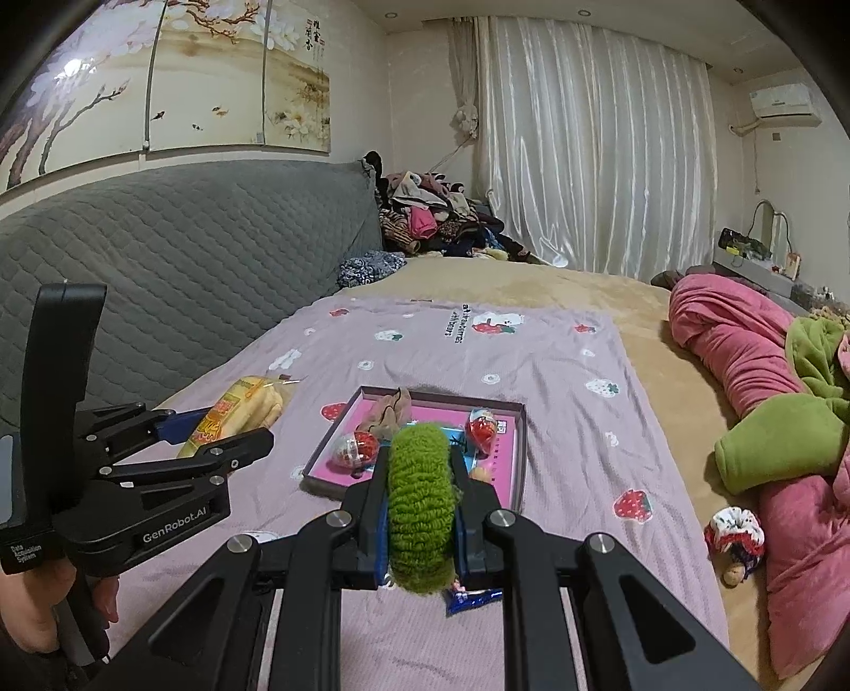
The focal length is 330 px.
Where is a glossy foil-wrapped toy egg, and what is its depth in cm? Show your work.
Pixel: (355, 449)
Endpoints: (350, 469), (360, 431)
Span in pixels = sqrt((360 - 350)^2 + (469 - 431)^2) = 39 px
True span: about 5.9 cm
Distance from the camera = focal length * true span / span in pixels = 330 * 5.9 / 39 = 49.9 cm
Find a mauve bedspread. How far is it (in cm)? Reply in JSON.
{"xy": [597, 445], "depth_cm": 47.5}
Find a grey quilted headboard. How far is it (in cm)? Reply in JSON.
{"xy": [205, 255], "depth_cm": 72.8}
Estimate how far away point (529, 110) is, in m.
1.82
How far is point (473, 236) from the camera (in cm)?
190.5
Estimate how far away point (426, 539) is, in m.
0.08
